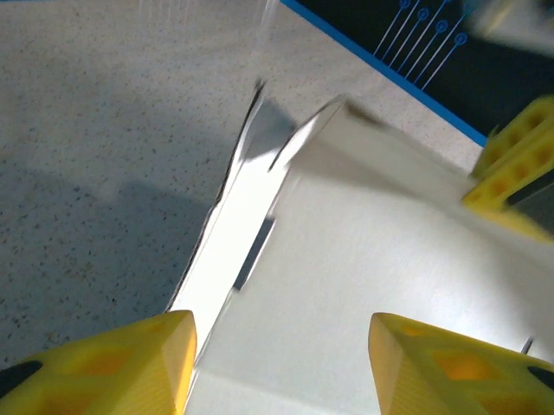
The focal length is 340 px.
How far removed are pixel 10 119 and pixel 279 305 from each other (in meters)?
0.261

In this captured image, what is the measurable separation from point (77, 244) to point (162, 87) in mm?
198

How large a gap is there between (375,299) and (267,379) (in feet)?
0.234

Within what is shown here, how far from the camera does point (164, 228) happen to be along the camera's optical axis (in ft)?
0.828

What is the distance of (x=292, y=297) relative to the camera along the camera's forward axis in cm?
17.3

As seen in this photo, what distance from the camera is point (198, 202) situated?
0.277 m

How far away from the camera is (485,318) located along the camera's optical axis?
7.85 inches

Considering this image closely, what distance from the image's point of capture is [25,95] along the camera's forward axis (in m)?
0.284

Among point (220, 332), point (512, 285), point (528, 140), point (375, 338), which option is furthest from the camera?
point (512, 285)

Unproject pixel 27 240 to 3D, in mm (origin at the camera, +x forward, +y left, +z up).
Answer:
(213, 160, -22)

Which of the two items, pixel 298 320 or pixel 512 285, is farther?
pixel 512 285

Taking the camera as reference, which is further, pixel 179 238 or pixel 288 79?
pixel 288 79

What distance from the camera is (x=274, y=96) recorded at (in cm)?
41.2

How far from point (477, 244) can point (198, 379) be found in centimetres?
17.0

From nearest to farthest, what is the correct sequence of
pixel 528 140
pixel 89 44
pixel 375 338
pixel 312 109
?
pixel 375 338 < pixel 528 140 < pixel 89 44 < pixel 312 109

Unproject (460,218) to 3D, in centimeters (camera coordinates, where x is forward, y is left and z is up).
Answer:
(18.7, -10.2, -0.6)

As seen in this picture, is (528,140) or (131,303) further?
(131,303)

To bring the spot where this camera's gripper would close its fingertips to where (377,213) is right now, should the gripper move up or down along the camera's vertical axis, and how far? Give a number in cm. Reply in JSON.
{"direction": "up", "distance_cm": 3.1}

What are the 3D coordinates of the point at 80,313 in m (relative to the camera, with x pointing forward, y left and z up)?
(0.199, 0.117, -0.063)

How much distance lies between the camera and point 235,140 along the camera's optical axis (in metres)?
0.339

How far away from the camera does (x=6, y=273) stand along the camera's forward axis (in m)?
0.198

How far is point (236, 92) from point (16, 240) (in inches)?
10.46

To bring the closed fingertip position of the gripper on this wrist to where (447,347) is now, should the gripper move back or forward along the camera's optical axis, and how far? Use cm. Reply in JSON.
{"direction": "back", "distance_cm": 2.4}

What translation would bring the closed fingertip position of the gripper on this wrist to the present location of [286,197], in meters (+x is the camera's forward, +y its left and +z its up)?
(0.072, -0.003, 0.039)

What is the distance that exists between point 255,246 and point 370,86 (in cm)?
44.3

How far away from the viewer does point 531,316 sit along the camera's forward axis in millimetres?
206

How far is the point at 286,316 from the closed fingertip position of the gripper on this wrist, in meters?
0.084
